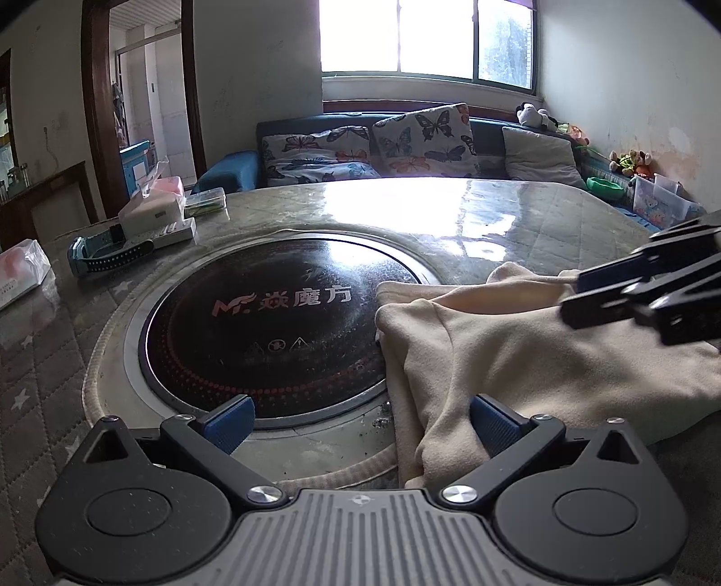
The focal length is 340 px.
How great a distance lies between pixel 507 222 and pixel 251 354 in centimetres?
34.5

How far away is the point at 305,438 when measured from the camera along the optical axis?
0.159 m

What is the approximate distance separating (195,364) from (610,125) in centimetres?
286.6

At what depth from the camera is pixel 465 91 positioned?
227.3 centimetres

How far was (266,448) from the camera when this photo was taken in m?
0.154

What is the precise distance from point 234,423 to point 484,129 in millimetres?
2285

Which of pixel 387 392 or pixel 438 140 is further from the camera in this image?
pixel 438 140

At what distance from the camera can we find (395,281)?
277 mm

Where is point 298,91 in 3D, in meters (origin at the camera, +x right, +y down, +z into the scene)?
(-0.385, -1.362, 1.661)

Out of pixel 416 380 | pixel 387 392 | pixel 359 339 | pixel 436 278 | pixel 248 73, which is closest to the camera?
pixel 416 380

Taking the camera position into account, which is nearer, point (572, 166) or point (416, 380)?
point (416, 380)

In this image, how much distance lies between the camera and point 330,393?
184 millimetres

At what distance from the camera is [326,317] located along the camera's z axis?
241 millimetres

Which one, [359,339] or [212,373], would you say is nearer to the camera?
[212,373]

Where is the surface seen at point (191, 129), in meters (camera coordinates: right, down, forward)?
(-1.069, -1.176, 1.653)

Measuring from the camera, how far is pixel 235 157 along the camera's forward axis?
1.486 metres

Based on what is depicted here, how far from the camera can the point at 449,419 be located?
0.446 ft

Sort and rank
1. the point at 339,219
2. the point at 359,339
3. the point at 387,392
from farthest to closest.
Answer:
the point at 339,219 > the point at 359,339 > the point at 387,392

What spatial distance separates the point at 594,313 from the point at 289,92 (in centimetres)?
209.6

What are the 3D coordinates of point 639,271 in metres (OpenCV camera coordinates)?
(0.166, -0.028, 0.149)

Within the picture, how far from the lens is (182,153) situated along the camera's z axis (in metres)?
3.404

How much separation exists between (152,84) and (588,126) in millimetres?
4640

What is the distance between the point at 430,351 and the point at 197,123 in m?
2.170
